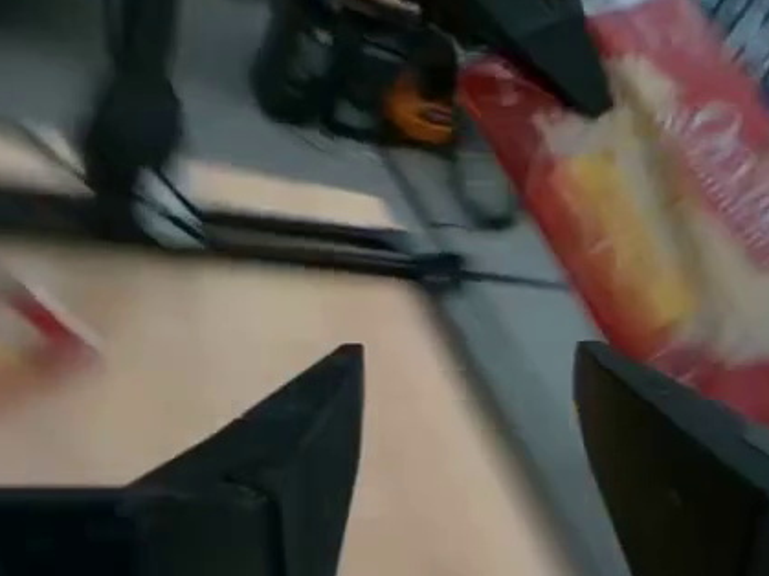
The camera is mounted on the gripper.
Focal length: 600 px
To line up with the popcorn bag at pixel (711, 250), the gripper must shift right.
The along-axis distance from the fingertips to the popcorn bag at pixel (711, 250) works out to 9 cm.
